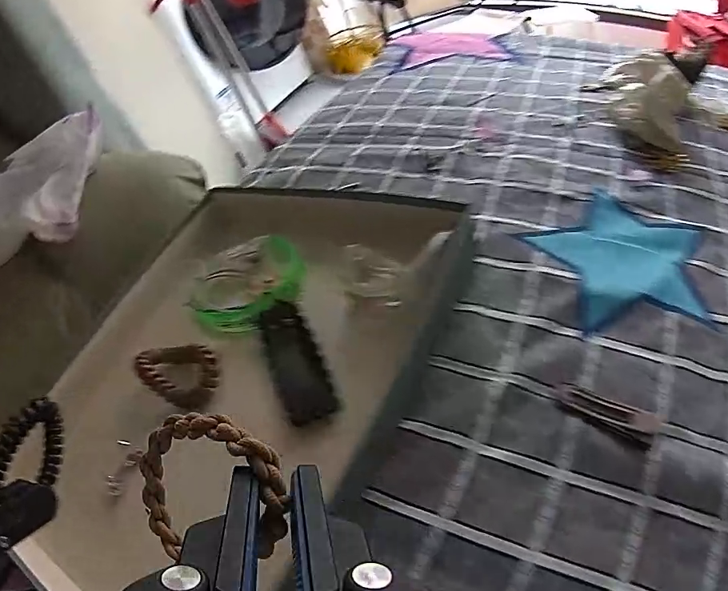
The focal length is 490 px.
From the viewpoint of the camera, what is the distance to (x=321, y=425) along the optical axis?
0.781 feet

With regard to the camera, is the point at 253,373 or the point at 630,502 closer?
the point at 630,502

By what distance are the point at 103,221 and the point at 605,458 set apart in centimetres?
60.9

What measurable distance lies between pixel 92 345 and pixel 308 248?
162mm

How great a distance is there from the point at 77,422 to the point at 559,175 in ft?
1.238

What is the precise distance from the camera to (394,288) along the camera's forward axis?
0.256 meters

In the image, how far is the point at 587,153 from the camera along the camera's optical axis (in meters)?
0.349

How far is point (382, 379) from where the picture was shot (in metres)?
0.250

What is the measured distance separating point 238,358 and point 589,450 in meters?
0.198

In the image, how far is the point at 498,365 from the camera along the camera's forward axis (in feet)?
0.792

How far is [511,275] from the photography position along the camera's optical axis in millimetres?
281

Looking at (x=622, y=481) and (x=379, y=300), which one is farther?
(x=379, y=300)

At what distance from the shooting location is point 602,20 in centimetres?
160.4

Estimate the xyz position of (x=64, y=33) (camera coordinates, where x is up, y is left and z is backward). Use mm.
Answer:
(535, 538, -726)

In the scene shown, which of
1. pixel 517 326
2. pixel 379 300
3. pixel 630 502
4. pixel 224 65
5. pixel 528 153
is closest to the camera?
pixel 630 502

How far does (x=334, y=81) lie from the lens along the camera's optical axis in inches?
78.85

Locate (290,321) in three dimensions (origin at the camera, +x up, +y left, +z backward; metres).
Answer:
(-0.014, 0.042, -0.278)
